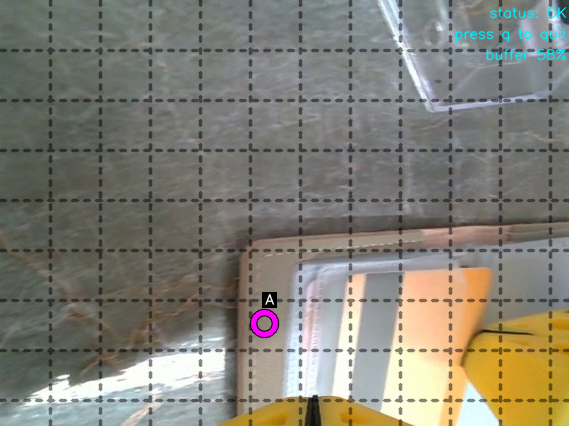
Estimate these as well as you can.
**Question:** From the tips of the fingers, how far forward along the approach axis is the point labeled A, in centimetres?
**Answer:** 2.7

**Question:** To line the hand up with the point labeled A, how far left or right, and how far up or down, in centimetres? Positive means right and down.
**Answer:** [-1.3, -0.6]

